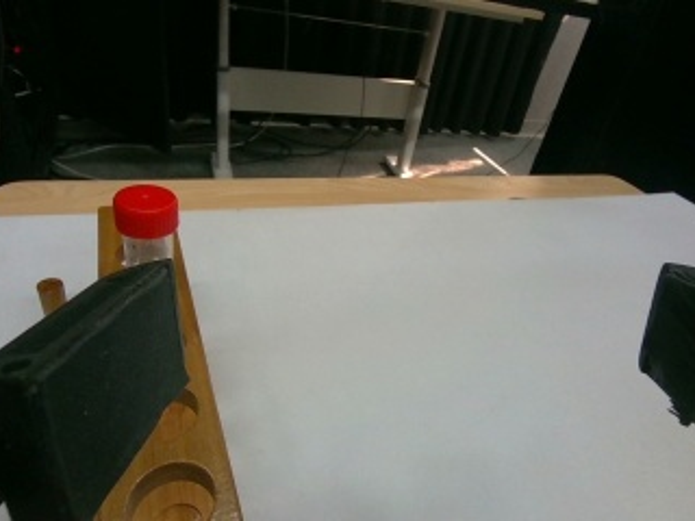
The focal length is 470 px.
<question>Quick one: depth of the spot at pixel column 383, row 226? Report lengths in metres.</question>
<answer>0.437m</answer>
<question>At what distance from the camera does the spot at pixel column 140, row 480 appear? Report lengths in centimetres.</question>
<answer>13.3cm</answer>
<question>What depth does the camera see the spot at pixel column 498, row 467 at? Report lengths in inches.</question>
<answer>9.8in</answer>
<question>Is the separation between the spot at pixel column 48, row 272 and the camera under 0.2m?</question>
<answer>no</answer>
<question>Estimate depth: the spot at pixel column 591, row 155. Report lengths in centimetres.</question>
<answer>147.9cm</answer>
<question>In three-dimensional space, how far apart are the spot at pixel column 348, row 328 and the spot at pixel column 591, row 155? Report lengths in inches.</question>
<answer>57.1in</answer>
